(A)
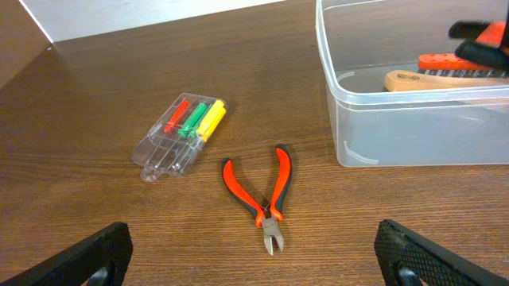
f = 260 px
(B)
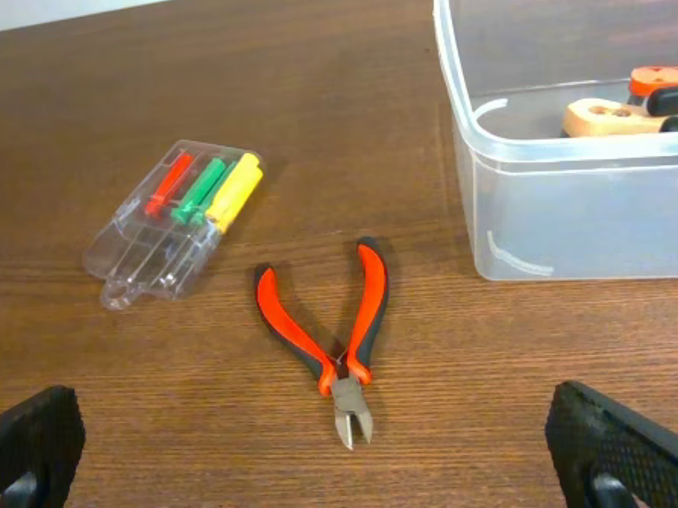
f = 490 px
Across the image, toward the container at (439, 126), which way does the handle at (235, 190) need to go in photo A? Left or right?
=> Right.
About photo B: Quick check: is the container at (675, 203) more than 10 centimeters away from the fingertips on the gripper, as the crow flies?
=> Yes.
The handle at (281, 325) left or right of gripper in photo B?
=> Left.
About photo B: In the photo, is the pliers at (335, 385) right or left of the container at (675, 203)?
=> Left.
